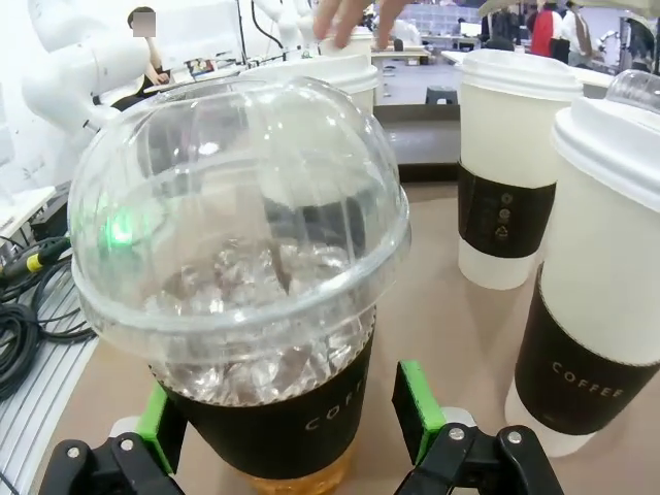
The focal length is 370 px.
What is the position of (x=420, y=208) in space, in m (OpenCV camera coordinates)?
(0.094, -0.051, 0.383)

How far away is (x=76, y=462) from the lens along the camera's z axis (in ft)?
0.227

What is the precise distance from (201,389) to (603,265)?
12.0 cm

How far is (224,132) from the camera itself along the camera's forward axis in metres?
0.071

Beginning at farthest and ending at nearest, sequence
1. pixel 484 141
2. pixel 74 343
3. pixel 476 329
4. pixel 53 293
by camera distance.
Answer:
pixel 53 293
pixel 74 343
pixel 476 329
pixel 484 141

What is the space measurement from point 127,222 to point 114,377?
213 mm

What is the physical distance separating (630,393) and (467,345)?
125 mm

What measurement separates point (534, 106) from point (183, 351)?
0.682ft

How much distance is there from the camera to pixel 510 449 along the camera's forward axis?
79 mm

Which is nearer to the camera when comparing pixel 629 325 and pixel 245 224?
pixel 245 224

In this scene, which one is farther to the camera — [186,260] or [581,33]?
[581,33]

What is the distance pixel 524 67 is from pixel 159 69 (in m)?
2.413

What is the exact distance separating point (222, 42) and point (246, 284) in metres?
2.420

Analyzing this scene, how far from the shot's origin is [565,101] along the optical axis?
0.563 feet

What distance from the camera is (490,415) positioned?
0.613ft

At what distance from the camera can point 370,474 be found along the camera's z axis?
6.61 inches

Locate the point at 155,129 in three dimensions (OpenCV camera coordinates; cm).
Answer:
(-3.8, -2.7, 7.1)

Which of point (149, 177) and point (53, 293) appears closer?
point (149, 177)

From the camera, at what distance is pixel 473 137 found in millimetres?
218

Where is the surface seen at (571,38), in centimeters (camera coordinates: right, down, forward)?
(300.6, -272.1, 337.2)

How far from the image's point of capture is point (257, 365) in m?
0.078

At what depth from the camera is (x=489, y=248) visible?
0.250 metres

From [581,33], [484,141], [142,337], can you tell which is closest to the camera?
[142,337]
